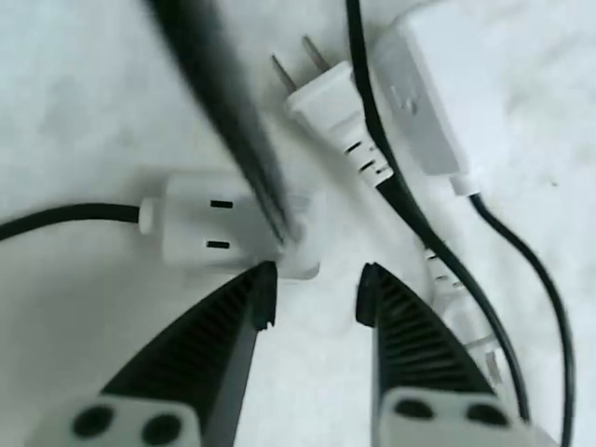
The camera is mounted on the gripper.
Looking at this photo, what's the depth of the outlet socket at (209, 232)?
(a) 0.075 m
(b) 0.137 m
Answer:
(b) 0.137 m
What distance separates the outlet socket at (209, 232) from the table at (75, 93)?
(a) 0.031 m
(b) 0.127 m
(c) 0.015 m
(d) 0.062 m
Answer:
(d) 0.062 m
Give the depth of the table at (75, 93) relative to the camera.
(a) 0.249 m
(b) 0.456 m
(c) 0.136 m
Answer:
(c) 0.136 m
